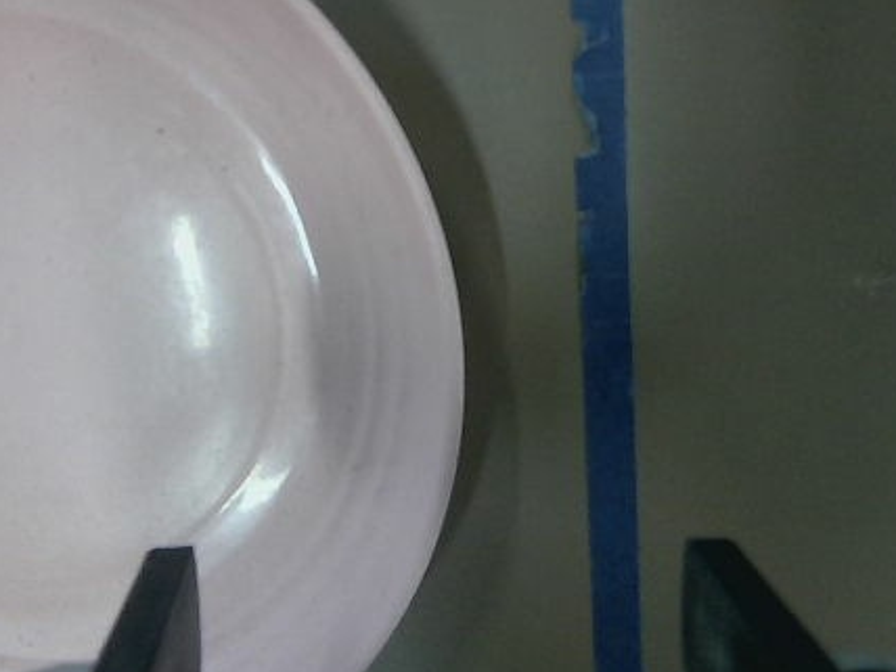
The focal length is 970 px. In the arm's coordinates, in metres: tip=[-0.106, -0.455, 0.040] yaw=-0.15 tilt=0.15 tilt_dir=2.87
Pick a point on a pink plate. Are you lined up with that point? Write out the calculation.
Pink plate: at (74, 281)
Going straight down, the gripper lands at: (449, 514)
Offset right in the picture ≈ -0.081 m
Offset up in the picture ≈ 0.043 m
Picture right, in the arm's axes = (cos(yaw), sin(yaw)) = (cos(-0.15), sin(-0.15)) = (0.989, -0.149)
Picture up, in the arm's axes = (-sin(yaw), cos(yaw)) = (0.149, 0.989)
Move = offset right × picture right + offset up × picture up = -0.081 × (0.989, -0.149) + 0.043 × (0.149, 0.989) = (-0.074, 0.055) m
Target = tip + move = (-0.106, -0.455) + (-0.074, 0.055) = (-0.180, -0.400) m
Length of the move = √((-0.074)² + 0.055²) = 0.092 m
Lined up (within 0.02 m)? 0.092 ≥ 0.02, so no
